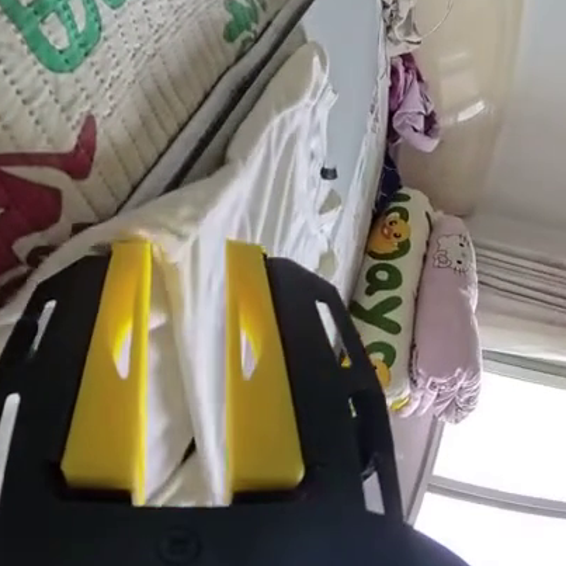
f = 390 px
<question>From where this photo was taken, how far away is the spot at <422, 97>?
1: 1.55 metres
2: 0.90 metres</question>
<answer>1</answer>
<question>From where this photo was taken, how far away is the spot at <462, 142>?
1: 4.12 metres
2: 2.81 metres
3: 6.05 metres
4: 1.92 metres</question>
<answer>4</answer>
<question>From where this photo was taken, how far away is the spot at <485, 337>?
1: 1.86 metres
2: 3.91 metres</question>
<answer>1</answer>
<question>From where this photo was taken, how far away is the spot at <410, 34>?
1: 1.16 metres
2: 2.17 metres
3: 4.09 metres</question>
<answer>1</answer>
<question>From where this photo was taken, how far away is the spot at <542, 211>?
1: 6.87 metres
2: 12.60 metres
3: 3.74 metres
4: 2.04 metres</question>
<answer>4</answer>
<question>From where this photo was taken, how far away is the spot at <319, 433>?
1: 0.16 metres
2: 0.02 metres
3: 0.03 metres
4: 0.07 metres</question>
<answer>4</answer>
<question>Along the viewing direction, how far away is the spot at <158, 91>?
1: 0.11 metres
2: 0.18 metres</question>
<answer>2</answer>
